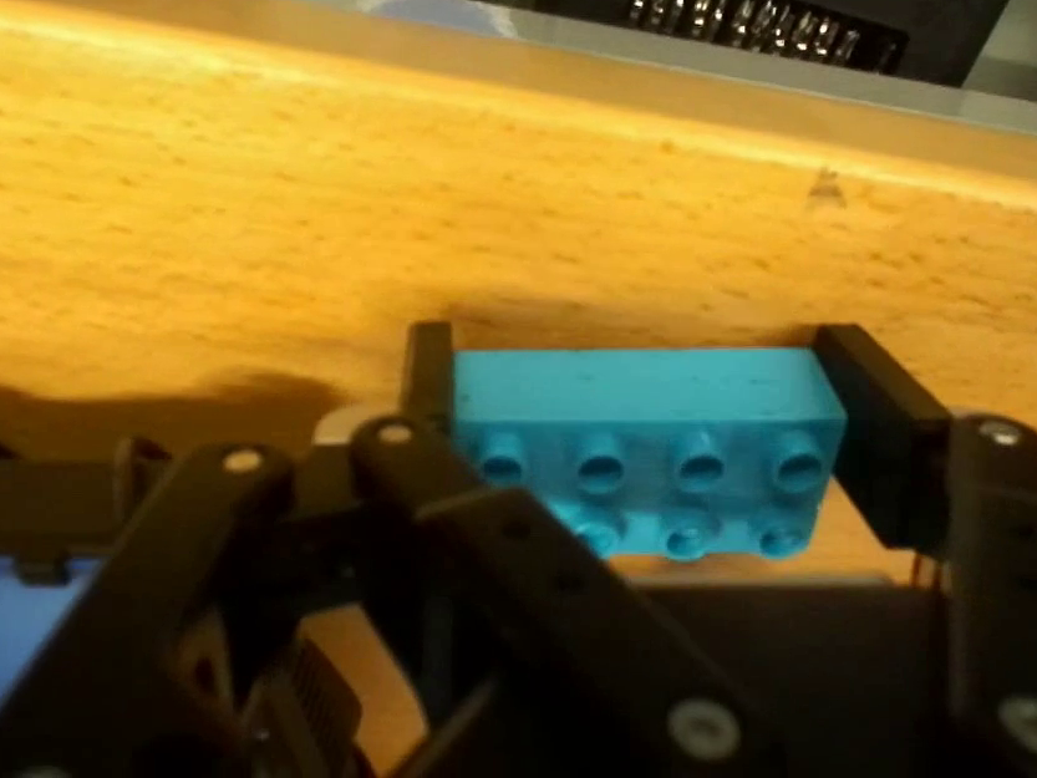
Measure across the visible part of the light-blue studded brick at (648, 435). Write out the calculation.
Physical size ~ 3.6 cm
Endpoints: (648, 350), (650, 554)
Size in the image = sqrt((650 - 648)**2 + (554 - 350)**2) = 204 px
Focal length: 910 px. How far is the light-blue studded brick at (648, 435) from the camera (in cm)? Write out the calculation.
Distance from the camera = focal length * physical size / size in the image = 910 * 3.6 / 204 = 16.1 cm
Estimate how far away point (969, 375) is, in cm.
17.4
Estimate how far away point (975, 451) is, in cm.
11.8
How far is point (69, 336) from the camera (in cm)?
17.7
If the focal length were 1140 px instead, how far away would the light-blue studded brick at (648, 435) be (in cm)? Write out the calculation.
Distance from the camera = focal length * physical size / size in the image = 1140 * 3.6 / 204 = 20.1 cm
